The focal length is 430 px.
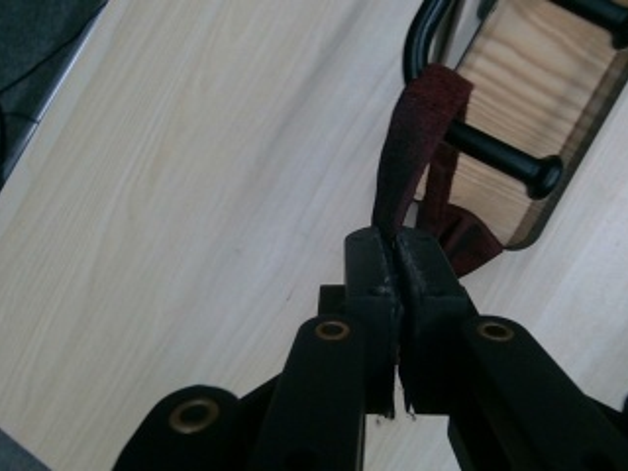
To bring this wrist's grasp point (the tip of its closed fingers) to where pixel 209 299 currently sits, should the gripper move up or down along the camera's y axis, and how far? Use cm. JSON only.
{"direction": "down", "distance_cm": 4.1}

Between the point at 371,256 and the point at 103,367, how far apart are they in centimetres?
32.8

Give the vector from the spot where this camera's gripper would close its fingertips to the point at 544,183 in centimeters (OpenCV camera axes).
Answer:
(4.2, -2.1, -0.3)

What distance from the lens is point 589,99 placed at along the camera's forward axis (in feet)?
0.880

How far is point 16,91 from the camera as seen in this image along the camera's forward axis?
1194mm

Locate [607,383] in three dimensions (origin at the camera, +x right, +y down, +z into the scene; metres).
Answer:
(0.198, 0.100, 0.270)

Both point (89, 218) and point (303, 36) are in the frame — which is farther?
point (89, 218)

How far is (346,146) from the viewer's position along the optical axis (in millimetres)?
312

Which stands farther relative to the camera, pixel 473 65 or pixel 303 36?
pixel 303 36

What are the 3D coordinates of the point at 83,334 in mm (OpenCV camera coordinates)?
(-184, 80, 357)

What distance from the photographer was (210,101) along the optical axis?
33.6 cm

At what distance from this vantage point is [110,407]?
0.351m

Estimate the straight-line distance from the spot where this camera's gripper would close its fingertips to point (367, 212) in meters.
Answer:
0.196

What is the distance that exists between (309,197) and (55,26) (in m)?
1.204

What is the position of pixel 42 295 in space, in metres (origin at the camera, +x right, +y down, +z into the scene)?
(-0.222, 0.049, 0.367)

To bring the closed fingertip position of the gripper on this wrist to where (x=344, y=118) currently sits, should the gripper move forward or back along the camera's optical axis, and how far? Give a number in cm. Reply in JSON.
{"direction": "forward", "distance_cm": 20.0}

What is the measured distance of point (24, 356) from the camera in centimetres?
37.0

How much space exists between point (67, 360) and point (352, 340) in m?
0.365

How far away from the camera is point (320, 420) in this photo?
0.175ft

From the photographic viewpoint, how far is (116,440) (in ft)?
1.147

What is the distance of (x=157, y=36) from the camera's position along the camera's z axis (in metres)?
0.348

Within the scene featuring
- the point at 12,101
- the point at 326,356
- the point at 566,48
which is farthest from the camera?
the point at 12,101

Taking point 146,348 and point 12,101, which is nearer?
point 146,348

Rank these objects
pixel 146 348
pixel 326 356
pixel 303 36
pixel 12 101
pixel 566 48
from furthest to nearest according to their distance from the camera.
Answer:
1. pixel 12 101
2. pixel 146 348
3. pixel 303 36
4. pixel 566 48
5. pixel 326 356

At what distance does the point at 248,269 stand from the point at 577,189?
0.791 ft

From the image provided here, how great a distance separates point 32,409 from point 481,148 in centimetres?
41.7

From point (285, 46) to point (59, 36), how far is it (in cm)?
112.5
